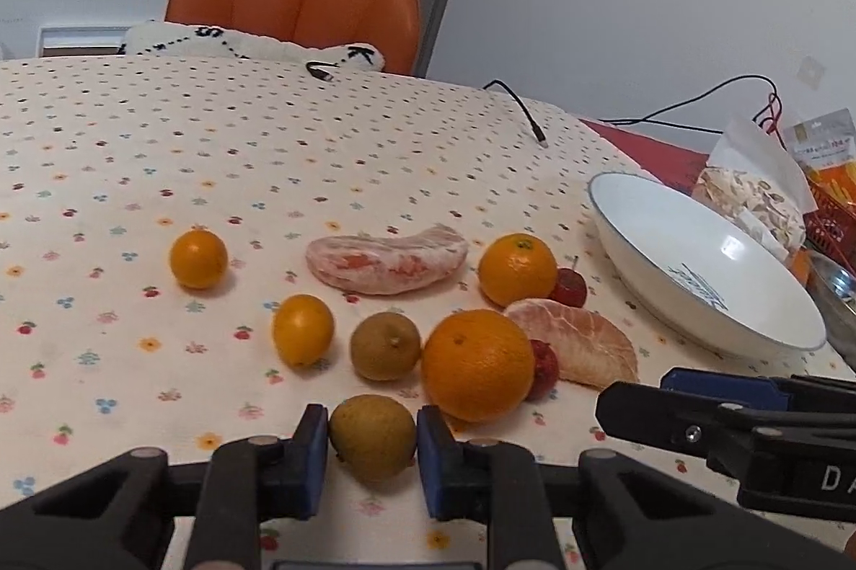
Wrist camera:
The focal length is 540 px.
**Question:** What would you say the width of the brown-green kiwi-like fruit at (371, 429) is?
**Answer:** 2.4 cm

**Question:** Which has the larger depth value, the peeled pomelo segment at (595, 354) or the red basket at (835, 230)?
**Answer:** the red basket

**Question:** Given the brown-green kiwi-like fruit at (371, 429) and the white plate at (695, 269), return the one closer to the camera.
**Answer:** the brown-green kiwi-like fruit

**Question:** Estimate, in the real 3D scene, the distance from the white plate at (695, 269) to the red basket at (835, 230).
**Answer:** 52.3 cm

